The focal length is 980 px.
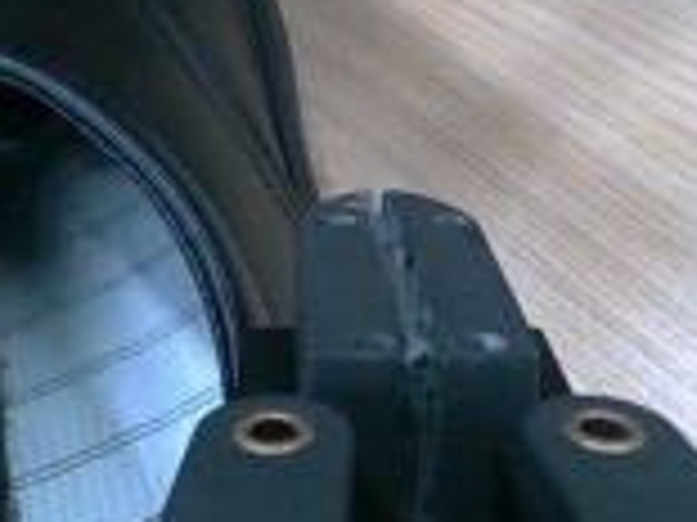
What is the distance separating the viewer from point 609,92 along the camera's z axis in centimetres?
18.4

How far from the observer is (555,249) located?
0.177 m

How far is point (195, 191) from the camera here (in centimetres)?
11.6

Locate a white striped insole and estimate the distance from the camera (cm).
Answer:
[101, 380], 19.3 cm

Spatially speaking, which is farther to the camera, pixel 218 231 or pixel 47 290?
pixel 47 290

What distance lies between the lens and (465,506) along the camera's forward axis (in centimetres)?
8.5

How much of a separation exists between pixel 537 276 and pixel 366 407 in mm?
100

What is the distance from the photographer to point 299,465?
6.9 cm

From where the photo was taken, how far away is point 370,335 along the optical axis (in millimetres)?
84

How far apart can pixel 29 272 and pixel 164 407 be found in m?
0.041

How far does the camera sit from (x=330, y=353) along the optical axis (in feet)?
0.268

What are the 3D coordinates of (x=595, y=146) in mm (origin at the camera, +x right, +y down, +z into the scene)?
(45, -21, 181)

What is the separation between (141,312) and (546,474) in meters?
0.136

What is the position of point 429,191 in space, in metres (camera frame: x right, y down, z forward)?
(0.015, -0.013, 0.189)

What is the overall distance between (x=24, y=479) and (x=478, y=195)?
0.104 meters

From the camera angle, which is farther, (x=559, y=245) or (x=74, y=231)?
(x=74, y=231)

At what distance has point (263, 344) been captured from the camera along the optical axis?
0.093 meters

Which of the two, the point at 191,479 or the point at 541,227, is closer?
the point at 191,479
